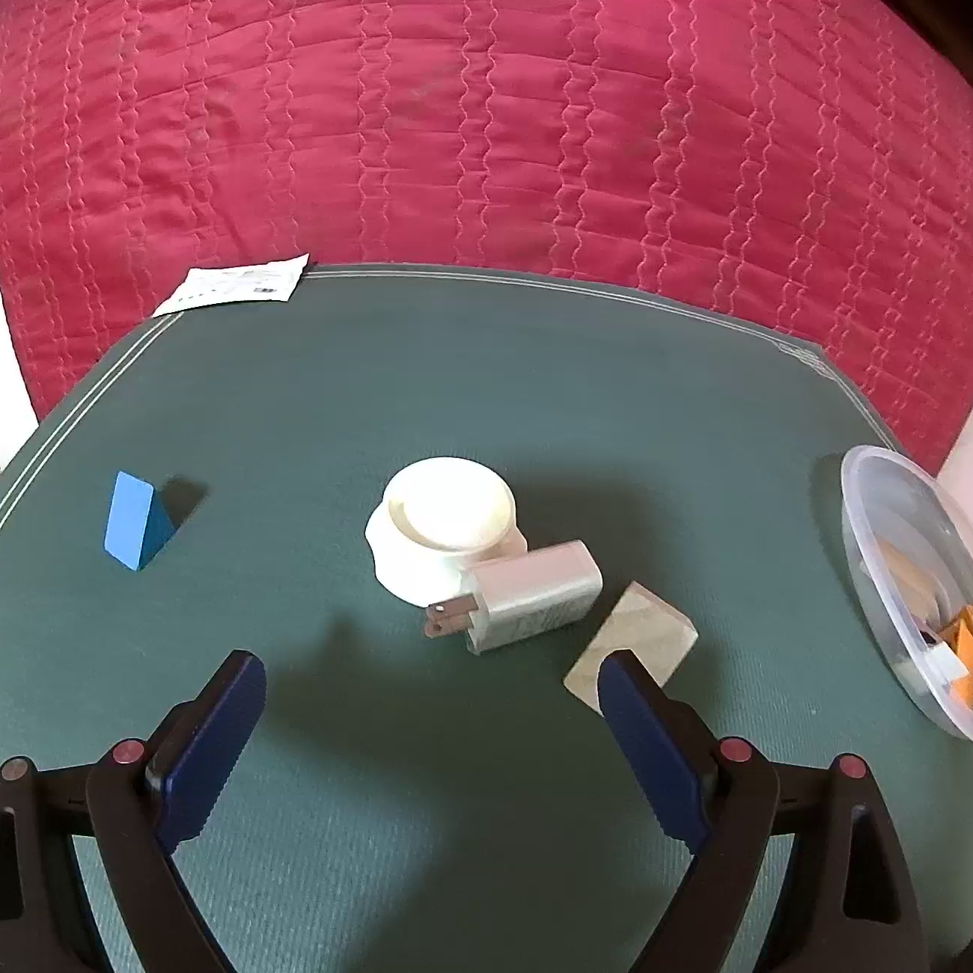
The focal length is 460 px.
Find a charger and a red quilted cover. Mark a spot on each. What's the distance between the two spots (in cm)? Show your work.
Charger: at (534, 593), depth ≈ 13.8 cm
Red quilted cover: at (608, 174), depth ≈ 33.7 cm
Gap across the image ≈ 39.9 cm
Depth gap = 33.7 - 13.8 = 19.9 cm
Straight-line distance = √(gap across the image² + depth gap²) = √(39.9² + 19.9²) = 44.6 cm
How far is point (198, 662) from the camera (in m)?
0.146
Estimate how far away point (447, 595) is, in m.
0.165
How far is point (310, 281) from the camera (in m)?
0.389
